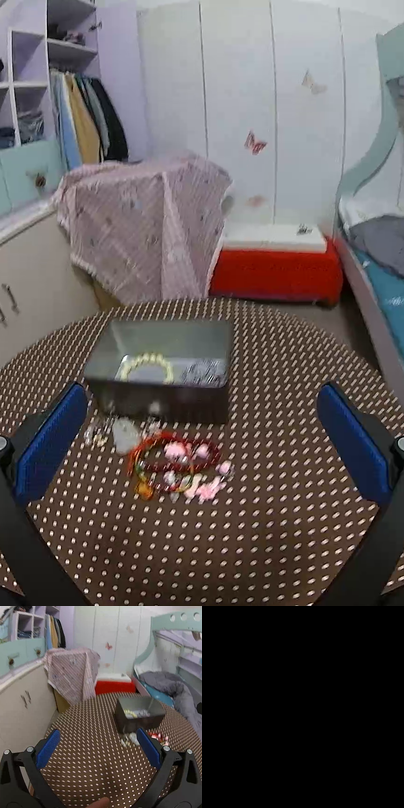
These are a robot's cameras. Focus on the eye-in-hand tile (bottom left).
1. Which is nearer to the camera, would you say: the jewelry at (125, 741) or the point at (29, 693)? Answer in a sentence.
I'd say the jewelry at (125, 741).
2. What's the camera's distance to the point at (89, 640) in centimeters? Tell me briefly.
Around 131.4 centimetres.
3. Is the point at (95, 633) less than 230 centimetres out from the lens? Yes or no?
yes
